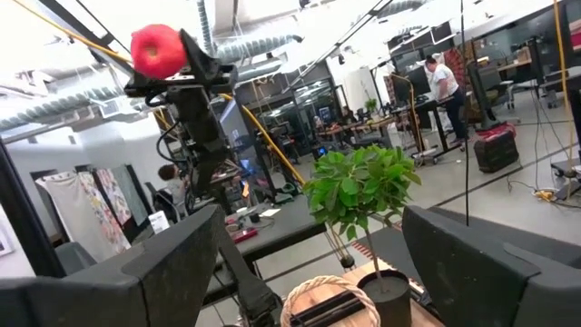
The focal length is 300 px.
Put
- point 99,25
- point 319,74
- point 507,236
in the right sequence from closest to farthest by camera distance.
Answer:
point 99,25, point 507,236, point 319,74

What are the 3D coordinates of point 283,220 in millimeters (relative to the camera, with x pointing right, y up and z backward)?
(-17, -227, -1218)

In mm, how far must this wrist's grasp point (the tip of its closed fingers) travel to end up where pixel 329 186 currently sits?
448

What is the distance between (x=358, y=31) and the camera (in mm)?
5380

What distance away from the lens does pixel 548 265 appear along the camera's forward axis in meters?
0.062

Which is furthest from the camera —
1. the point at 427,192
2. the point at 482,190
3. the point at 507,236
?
the point at 427,192

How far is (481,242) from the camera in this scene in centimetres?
7.3

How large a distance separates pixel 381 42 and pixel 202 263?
237.21 inches

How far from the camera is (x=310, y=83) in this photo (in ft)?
18.314

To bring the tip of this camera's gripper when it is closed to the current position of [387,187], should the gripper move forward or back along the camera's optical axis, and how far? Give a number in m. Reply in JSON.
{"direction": "forward", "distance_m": 0.439}

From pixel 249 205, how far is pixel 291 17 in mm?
4309

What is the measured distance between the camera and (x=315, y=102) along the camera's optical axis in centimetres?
559.6

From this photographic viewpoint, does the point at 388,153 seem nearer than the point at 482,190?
Yes

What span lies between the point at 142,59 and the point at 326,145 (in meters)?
5.263

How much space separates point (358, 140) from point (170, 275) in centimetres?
559.5

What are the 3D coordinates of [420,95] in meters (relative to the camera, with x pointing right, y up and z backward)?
(2.190, 1.148, -4.794)

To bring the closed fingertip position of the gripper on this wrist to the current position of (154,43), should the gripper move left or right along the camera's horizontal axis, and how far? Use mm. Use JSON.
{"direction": "left", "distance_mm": 197}

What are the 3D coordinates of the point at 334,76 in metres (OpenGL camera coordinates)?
(0.884, 1.681, -5.533)

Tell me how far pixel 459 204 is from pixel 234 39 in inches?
160.58

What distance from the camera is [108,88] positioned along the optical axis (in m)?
4.357

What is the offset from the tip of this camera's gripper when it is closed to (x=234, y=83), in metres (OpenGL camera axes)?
(-0.102, 0.160, -0.392)

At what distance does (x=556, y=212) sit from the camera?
236.5 centimetres

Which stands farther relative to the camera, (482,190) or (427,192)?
(427,192)

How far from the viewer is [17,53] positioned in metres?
3.418

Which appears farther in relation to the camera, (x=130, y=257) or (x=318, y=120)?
(x=318, y=120)

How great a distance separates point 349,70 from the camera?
216.40 inches

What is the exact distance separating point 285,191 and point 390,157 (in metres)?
1.046
